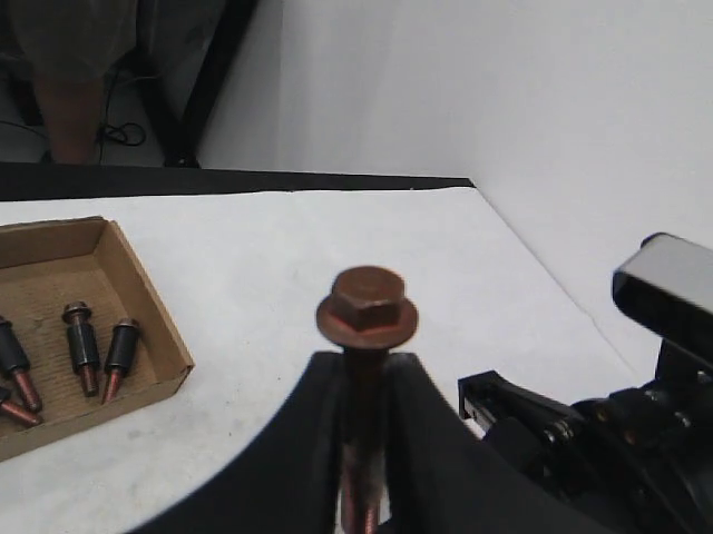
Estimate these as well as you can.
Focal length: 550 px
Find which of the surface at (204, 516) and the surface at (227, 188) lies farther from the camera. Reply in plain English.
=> When the surface at (204, 516) and the surface at (227, 188) are compared by camera distance, the farther is the surface at (227, 188).
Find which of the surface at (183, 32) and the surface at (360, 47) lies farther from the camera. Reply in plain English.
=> When the surface at (183, 32) and the surface at (360, 47) are compared by camera distance, the farther is the surface at (183, 32).
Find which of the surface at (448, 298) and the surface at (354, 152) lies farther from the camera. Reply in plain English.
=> When the surface at (448, 298) and the surface at (354, 152) are compared by camera distance, the farther is the surface at (354, 152).
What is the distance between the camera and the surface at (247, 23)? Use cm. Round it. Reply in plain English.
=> From the viewpoint of this photo, the surface at (247, 23) is 142cm away.
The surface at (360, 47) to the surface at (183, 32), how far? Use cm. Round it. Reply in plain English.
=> The 3D distance between the surface at (360, 47) and the surface at (183, 32) comes to 85cm.
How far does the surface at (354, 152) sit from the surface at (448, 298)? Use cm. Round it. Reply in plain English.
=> The segment joining the surface at (448, 298) and the surface at (354, 152) has a length of 57cm.
